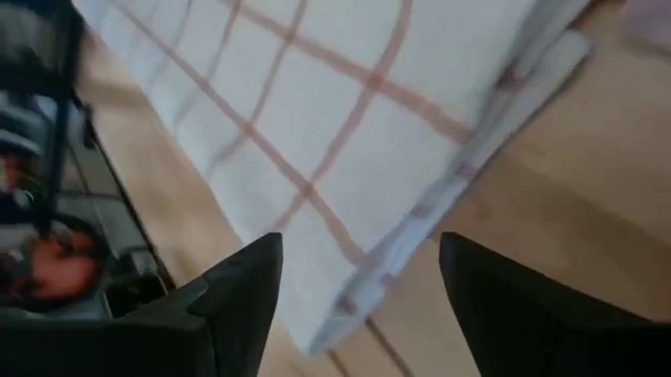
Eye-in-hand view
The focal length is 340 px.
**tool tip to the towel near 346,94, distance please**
3.3 in

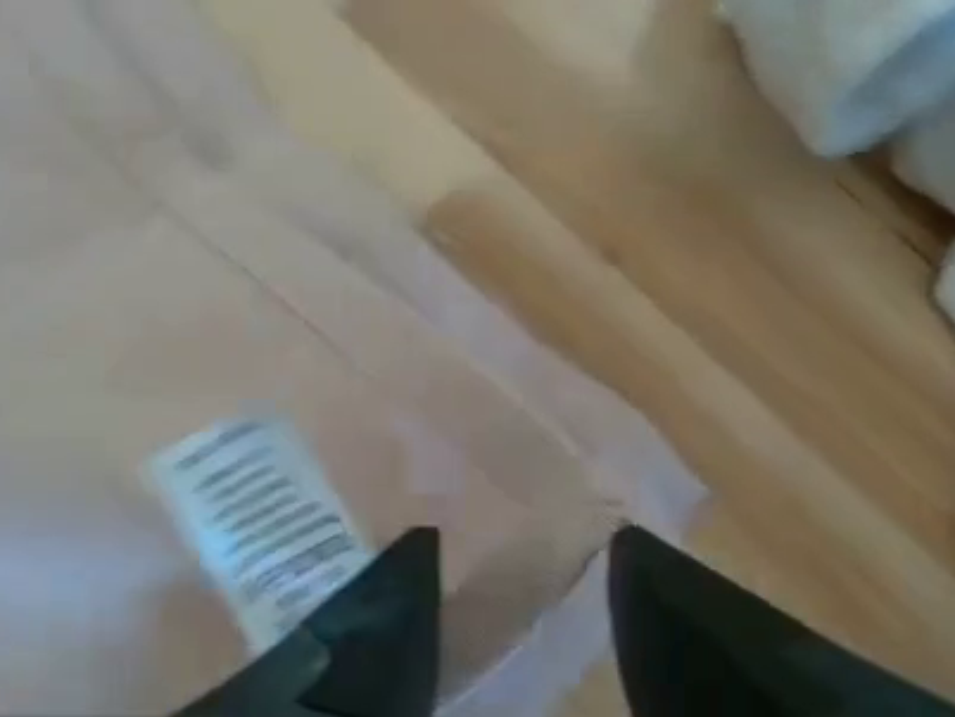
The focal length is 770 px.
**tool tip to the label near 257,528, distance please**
2.0 in

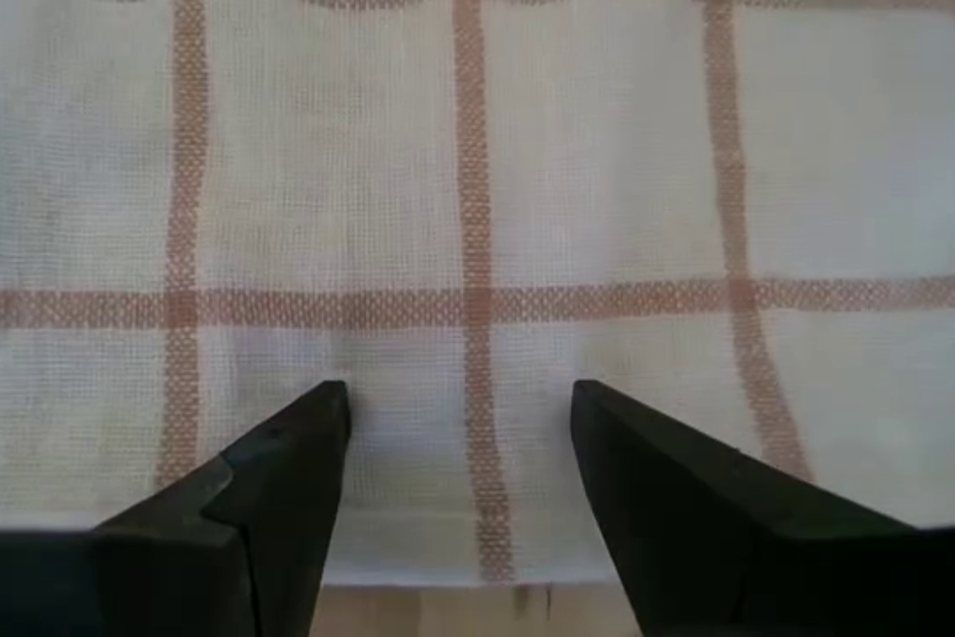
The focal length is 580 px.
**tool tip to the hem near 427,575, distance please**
1.2 in

